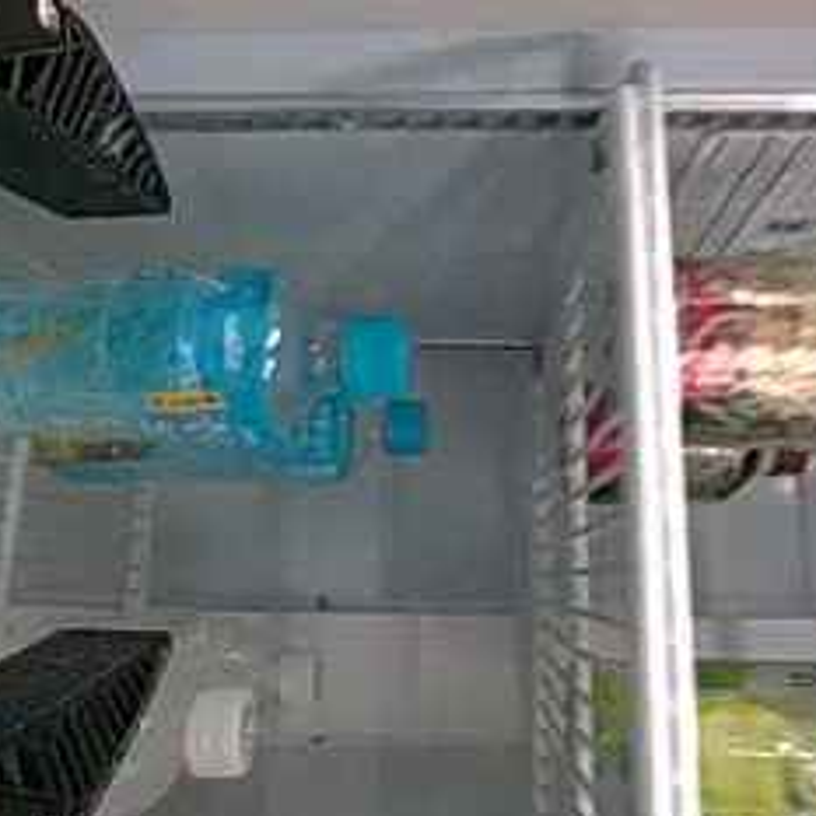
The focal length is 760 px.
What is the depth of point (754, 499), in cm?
56.1
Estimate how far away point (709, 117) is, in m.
0.276
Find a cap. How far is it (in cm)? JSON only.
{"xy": [376, 334], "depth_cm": 26.5}
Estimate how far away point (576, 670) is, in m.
0.350
